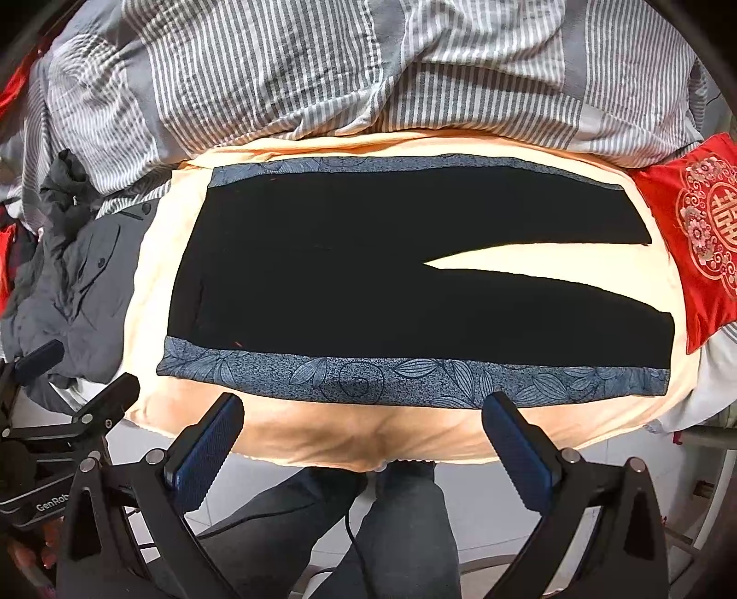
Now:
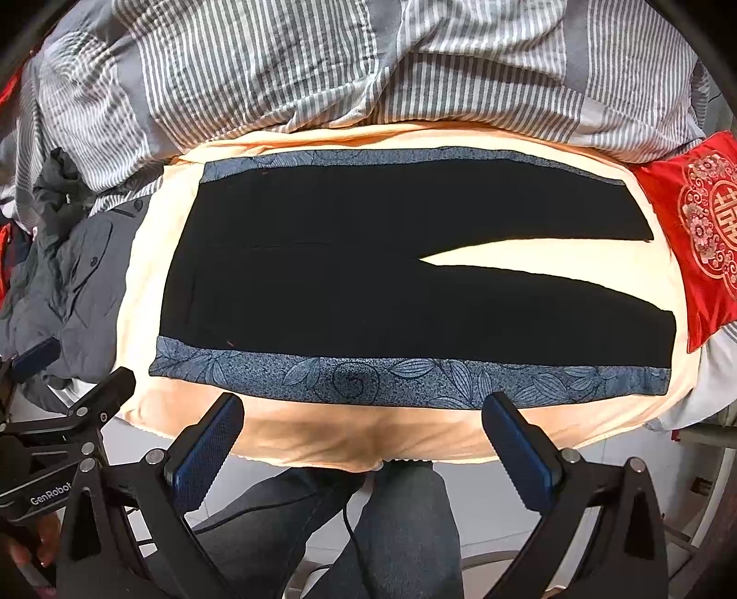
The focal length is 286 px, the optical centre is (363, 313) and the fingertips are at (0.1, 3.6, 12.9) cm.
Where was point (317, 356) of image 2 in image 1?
[324, 356]
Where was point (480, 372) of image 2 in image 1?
[482, 372]
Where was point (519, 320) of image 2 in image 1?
[519, 322]
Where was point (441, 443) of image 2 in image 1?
[445, 443]
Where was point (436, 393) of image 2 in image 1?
[439, 392]
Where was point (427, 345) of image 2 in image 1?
[430, 346]
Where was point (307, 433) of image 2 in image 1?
[312, 433]
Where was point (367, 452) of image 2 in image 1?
[372, 451]
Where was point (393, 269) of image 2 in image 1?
[398, 273]
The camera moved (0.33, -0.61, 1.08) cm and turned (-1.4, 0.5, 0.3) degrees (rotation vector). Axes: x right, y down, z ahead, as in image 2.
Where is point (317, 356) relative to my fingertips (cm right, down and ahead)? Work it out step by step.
Match in image 1: (324, 356)
Lens distortion: small
Corrected for the turn = (324, 356) rotated by (1.4, -0.5, -0.3) degrees = (322, 349)
Parallax in y = 349 - 356 = -7 px, too small to triangulate
Depth by eye ≈ 30.3 cm
Right of the camera = (x - centre x) * depth / focal length = (317 - 363) * 30.3 / 286 = -4.9 cm
Down from the camera = (y - centre y) * depth / focal length = (356 - 313) * 30.3 / 286 = 4.6 cm
Offset = (right, down, depth) - fingertips = (-4.9, 4.6, 30.3) - (0.1, 3.6, 12.9) = (-5.0, 1.0, 17.4) cm
Between the fingers? no
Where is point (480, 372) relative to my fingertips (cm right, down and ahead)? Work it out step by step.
Match in image 1: (482, 372)
Lens distortion: small
Corrected for the turn = (482, 372) rotated by (1.4, -0.5, -0.3) degrees = (479, 364)
Parallax in y = 364 - 372 = -8 px, too small to triangulate
Depth by eye ≈ 29.8 cm
Right of the camera ≈ 13.3 cm
Down from the camera ≈ 6.6 cm
Offset = (right, down, depth) - fingertips = (13.3, 6.6, 29.8) - (0.1, 3.6, 12.9) = (13.2, 3.0, 16.9) cm
Between the fingers? no
